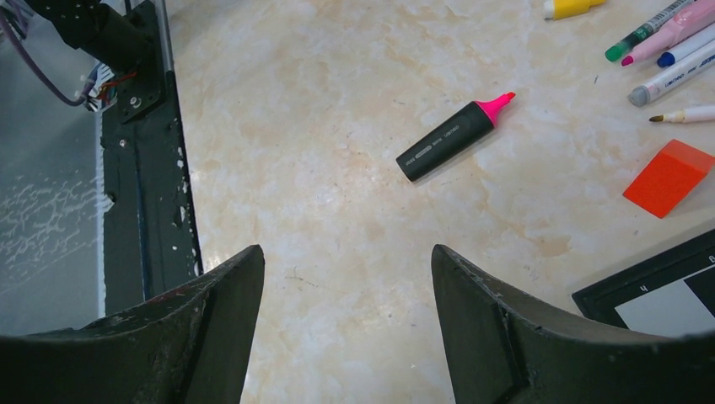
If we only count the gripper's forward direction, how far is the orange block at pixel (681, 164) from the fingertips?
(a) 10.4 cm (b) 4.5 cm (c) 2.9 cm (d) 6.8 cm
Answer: d
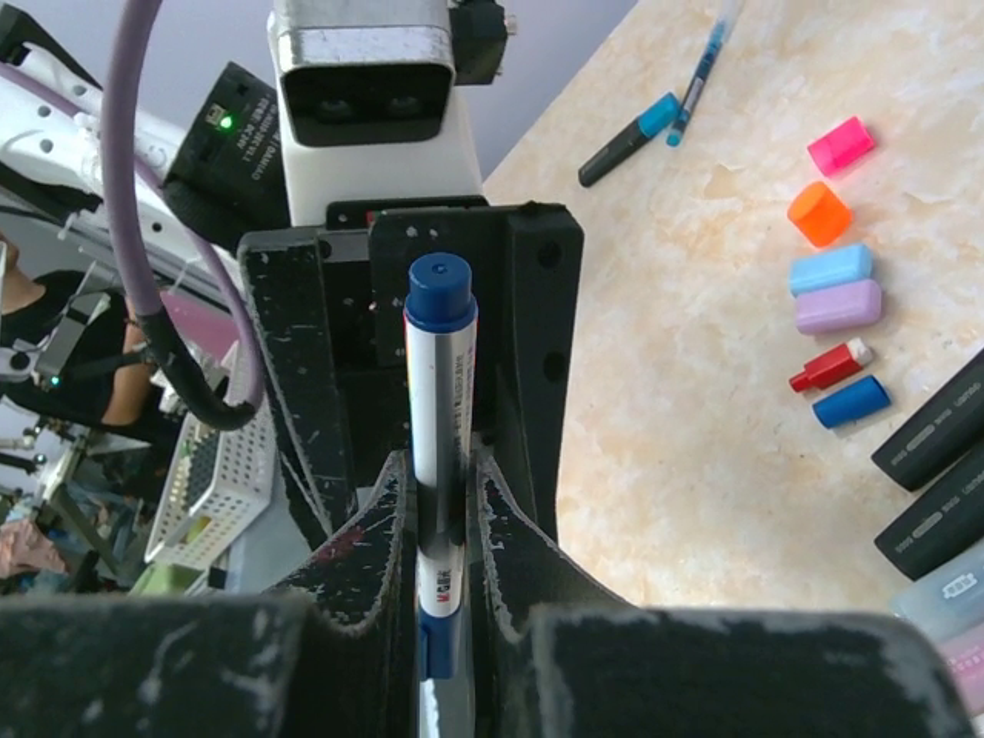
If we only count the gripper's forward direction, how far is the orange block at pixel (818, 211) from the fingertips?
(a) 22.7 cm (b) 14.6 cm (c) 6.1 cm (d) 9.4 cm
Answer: a
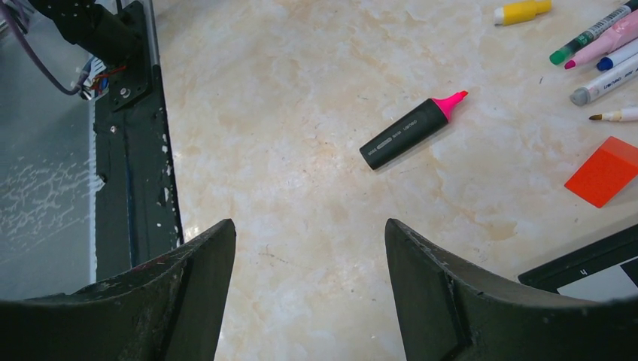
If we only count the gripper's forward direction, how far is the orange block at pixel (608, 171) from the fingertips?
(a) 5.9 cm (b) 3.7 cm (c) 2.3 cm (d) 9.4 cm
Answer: a
